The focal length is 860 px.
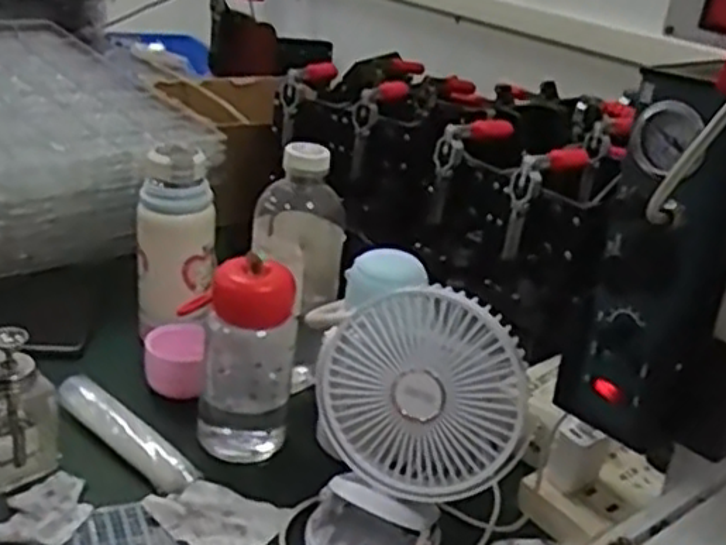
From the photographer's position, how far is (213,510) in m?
0.666

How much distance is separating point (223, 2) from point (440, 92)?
1.540ft

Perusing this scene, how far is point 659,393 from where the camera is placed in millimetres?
550

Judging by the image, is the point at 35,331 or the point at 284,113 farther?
the point at 284,113

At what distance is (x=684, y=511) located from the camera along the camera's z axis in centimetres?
50.8

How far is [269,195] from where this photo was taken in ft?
2.550

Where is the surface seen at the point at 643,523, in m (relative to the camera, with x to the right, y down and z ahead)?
(0.162, 0.145, 0.494)

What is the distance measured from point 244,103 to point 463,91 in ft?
1.451

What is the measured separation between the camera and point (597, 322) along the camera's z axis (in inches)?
22.30

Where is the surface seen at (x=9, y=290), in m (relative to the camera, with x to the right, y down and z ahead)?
(-0.396, 0.020, 0.963)

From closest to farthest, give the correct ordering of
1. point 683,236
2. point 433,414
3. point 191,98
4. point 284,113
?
1. point 683,236
2. point 433,414
3. point 284,113
4. point 191,98

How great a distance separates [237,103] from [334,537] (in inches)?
37.43

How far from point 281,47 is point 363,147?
21.22 inches

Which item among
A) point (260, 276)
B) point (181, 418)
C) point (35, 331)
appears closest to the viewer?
point (260, 276)

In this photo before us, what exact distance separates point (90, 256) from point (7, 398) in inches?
15.19

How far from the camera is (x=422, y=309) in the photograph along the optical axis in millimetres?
624

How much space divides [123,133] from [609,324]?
67.0 cm

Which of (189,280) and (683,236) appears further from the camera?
(189,280)

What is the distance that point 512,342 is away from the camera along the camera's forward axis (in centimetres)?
61.0

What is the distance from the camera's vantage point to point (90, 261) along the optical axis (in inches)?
40.55

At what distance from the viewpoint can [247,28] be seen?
1.432m

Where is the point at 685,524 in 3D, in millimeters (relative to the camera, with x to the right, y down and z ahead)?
(187, 146, 495)

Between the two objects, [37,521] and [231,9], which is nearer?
[37,521]
